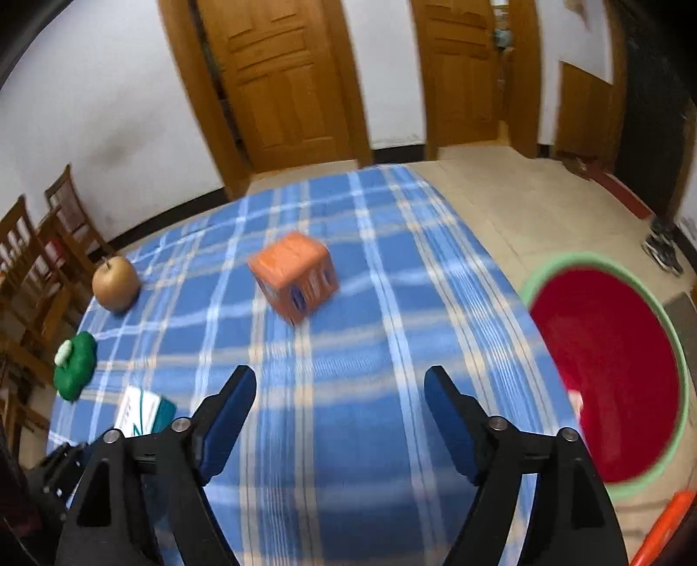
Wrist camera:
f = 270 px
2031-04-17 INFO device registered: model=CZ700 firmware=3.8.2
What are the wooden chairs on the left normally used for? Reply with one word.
Sitting
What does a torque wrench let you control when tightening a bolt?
How much torque is applied
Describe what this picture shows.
A black two-fingered gripper is held over a table with a blue plaid cloth and a few small objects on it, in a room with wooden doors and chairs.
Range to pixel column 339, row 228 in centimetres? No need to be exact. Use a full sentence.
The distance between the camera and pixel column 339, row 228 comes out to 27cm.
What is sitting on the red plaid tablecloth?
The plaid tablecloth is blue, not red.
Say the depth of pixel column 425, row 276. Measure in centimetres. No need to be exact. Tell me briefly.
Pixel column 425, row 276 is at a depth of 21cm.
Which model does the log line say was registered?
The registered model is CZ700.
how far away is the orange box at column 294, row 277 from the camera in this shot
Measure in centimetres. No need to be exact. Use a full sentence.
The z-distance from the camera to the orange box at column 294, row 277 is 18cm.
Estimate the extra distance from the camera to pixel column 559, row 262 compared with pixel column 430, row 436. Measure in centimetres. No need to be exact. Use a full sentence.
Pixel column 559, row 262 is more remote from the camera than pixel column 430, row 436 by 7cm.
